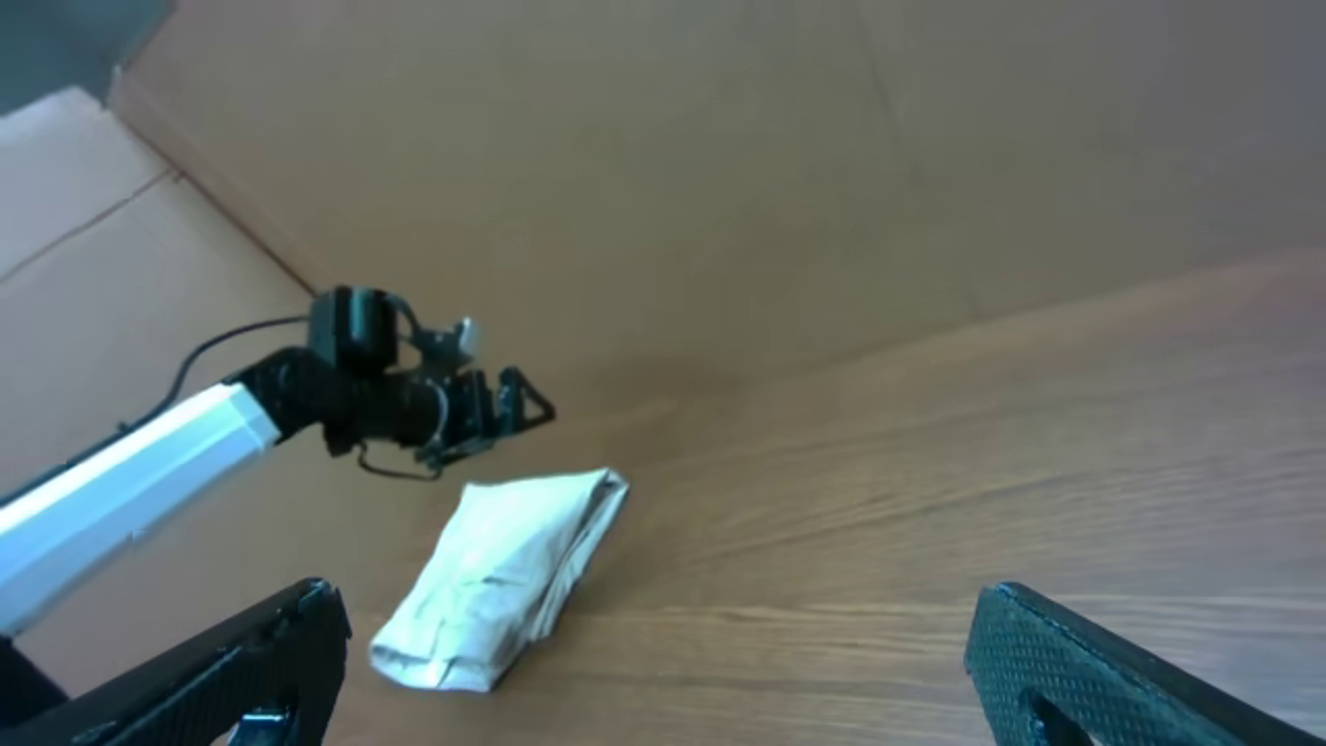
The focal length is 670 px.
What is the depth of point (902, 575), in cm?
59.1
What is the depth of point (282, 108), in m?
0.88
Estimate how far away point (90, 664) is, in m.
0.83
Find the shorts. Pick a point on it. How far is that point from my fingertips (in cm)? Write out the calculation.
Where the fingertips would meet: at (655, 617), depth: about 9.5 cm
Shorts: at (508, 570), depth: about 83.2 cm
Ahead = object depth - fingertip depth = 83.2 - 9.5 = 73.7 cm
Right of the fingertips: about -18.4 cm
Down from the fingertips: about 21.4 cm
Straight-line distance = sqrt(ahead^2 + right^2 + down^2) = sqrt(73.7^2 + (-18.4)^2 + 21.4^2) = 78.9 cm
